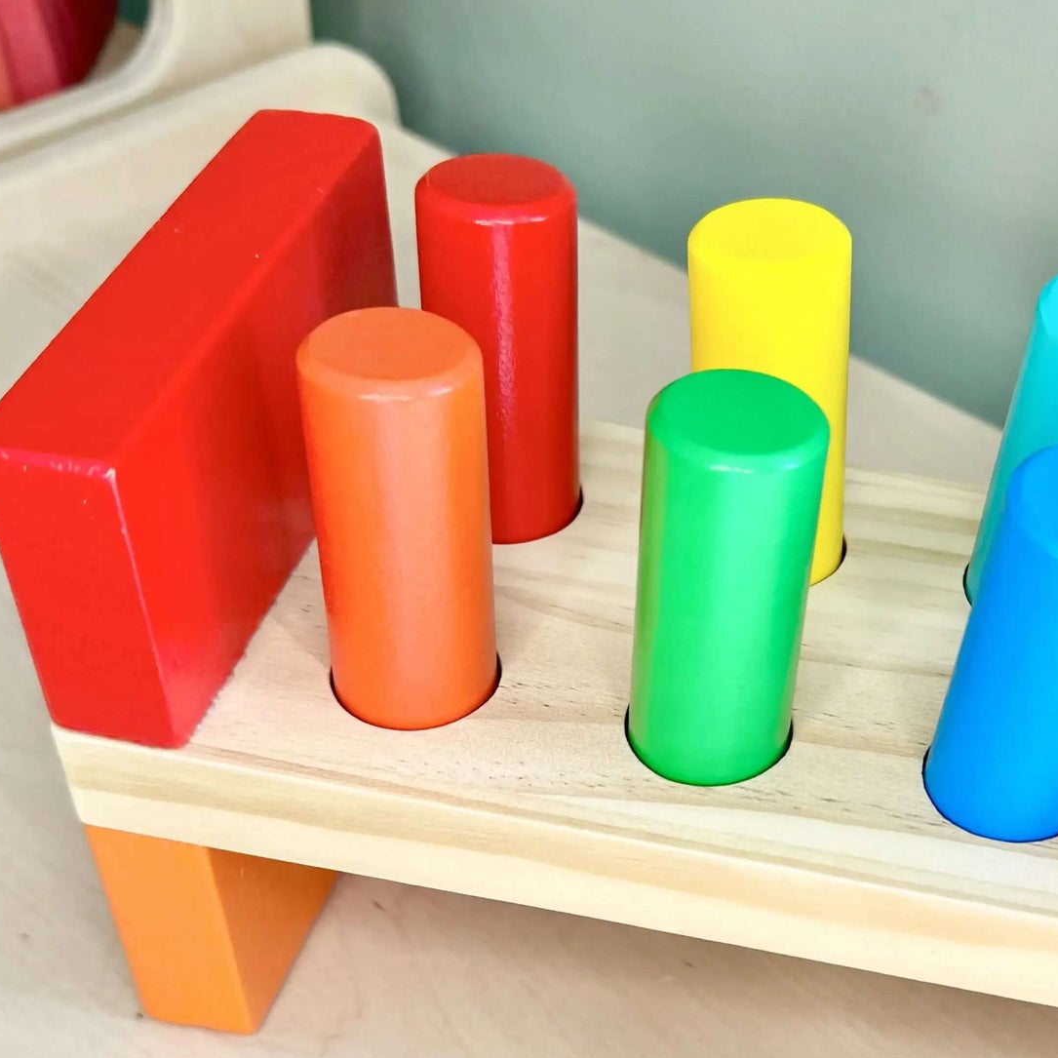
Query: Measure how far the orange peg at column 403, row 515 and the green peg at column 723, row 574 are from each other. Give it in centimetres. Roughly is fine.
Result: 5 cm
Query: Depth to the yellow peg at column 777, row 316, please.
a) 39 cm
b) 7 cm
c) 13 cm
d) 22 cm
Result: a
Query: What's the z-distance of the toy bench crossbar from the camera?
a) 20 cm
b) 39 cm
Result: b
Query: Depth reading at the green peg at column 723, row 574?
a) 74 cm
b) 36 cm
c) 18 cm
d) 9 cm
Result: b
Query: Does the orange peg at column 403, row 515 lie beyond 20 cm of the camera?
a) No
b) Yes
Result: b
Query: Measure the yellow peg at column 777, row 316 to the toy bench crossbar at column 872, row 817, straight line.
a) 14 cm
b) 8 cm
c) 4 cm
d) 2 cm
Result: b
